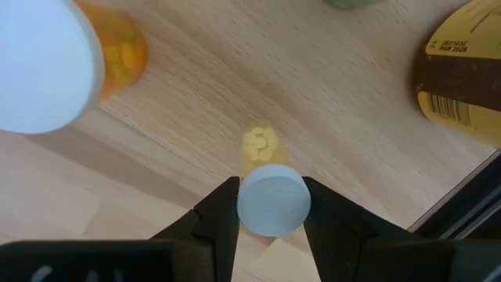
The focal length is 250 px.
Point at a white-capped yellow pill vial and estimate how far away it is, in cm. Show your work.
Location: (274, 203)
Edges: (243, 177), (304, 182)
Span in pixels = √((304 - 243)² + (182 - 177)²) = 61 px
Physical span ≈ 2.2 cm
Distance from the camera = focal length × physical span / span in pixels = 250 × 2.2 / 61 = 9.0 cm
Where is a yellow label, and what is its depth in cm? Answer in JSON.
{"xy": [466, 36], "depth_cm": 11.6}
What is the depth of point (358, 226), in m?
0.06
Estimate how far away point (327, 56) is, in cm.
14.4
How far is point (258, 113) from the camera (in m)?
0.15
